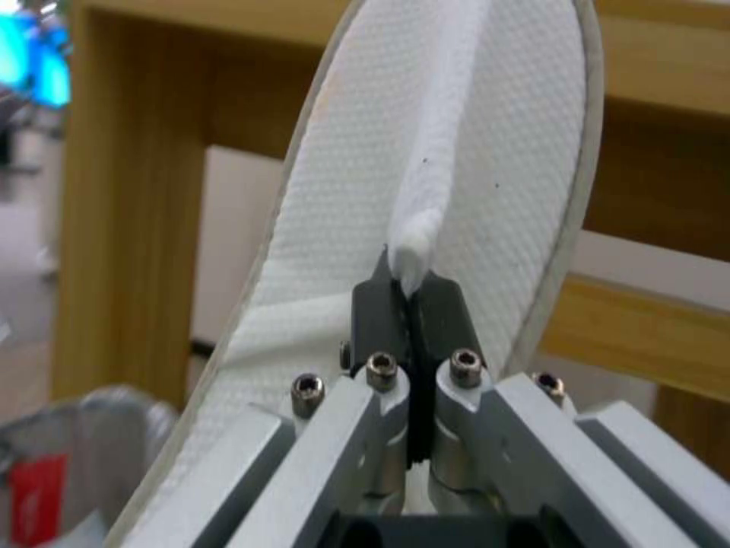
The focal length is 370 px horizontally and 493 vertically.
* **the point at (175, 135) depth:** 894 millimeters.
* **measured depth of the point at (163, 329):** 945 millimeters.
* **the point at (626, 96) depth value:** 491 millimeters.
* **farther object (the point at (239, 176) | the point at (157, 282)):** The point at (239, 176).
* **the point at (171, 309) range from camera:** 966 millimeters.
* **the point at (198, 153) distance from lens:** 993 millimeters.
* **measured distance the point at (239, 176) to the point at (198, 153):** 289 millimeters.
